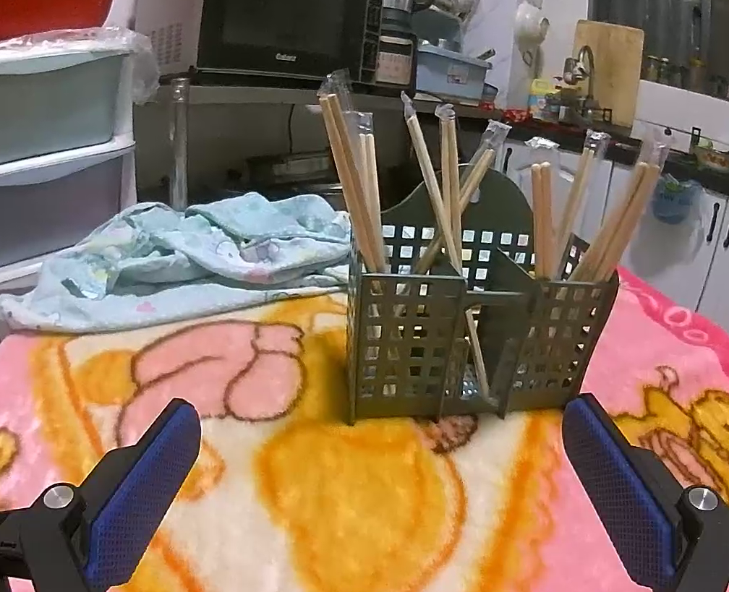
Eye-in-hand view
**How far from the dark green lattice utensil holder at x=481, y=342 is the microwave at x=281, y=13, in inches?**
28.6 in

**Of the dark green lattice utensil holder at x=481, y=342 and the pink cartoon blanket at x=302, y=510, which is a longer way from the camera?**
The dark green lattice utensil holder

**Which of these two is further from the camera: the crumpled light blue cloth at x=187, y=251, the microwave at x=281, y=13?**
The microwave

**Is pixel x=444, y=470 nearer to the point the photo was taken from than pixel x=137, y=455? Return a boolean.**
False

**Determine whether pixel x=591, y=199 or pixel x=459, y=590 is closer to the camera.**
Pixel x=459, y=590

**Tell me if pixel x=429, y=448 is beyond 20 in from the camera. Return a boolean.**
False

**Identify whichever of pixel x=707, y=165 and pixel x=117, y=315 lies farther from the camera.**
Pixel x=707, y=165

